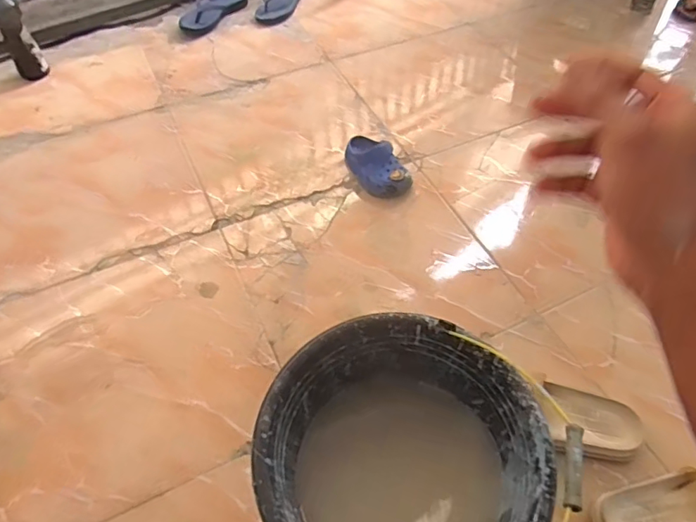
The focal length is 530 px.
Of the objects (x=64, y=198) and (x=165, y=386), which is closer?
(x=165, y=386)

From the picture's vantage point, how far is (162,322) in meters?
0.844

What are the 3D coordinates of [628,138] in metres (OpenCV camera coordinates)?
(0.145, -0.063, 0.266)

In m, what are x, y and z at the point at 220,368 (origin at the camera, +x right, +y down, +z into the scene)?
(-0.189, 0.159, 0.796)

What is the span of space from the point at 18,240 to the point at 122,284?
0.774 feet

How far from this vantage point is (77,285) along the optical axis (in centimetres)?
88.8

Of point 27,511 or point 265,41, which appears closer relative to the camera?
point 27,511

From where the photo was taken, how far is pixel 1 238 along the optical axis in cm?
95.7

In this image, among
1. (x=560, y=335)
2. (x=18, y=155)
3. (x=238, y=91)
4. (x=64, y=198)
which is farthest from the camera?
(x=238, y=91)

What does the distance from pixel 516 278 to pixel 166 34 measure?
1.087 m

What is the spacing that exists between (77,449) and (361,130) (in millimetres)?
742

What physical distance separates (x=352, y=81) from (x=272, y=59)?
237 mm

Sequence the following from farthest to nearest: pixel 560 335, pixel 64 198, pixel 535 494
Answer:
pixel 64 198 > pixel 560 335 > pixel 535 494

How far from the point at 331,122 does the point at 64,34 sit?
2.711 feet

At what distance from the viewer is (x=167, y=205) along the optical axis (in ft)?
3.230

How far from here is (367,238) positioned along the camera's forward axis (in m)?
0.940

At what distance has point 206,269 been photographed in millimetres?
902

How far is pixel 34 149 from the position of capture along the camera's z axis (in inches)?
42.91

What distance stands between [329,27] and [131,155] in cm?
64.6

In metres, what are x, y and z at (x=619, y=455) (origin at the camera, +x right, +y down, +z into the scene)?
(0.362, 0.259, 0.704)

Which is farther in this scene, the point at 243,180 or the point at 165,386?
the point at 243,180

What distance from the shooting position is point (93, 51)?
1310 mm

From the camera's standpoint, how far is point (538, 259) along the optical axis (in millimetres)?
884
